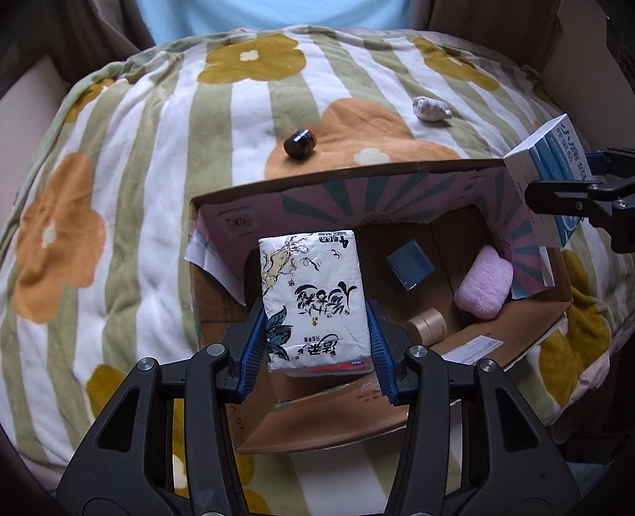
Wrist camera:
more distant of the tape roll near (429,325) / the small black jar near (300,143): the small black jar
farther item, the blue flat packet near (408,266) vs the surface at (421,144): the surface at (421,144)
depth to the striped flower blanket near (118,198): 243 mm
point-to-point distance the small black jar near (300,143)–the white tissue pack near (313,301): 238 mm
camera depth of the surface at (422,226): 253 mm
